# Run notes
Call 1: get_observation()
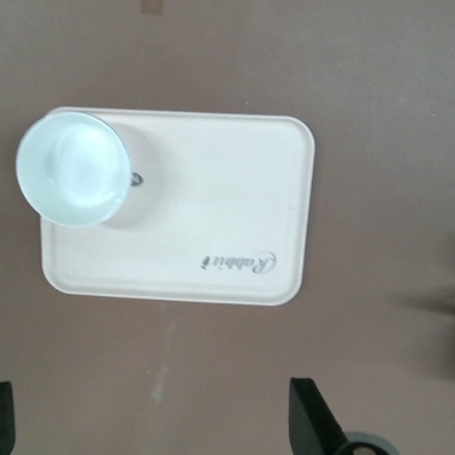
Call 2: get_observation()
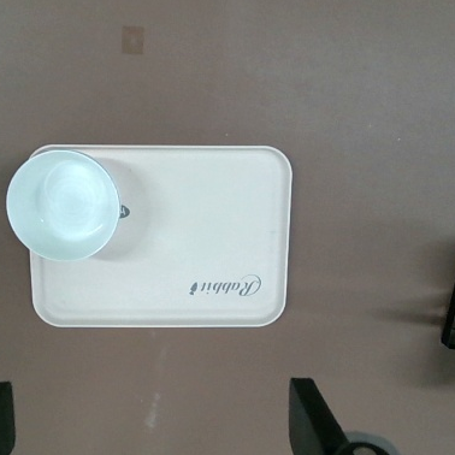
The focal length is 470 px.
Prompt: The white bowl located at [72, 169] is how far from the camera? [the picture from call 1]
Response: 0.519 metres

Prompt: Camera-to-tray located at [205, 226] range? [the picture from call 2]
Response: 0.557 metres

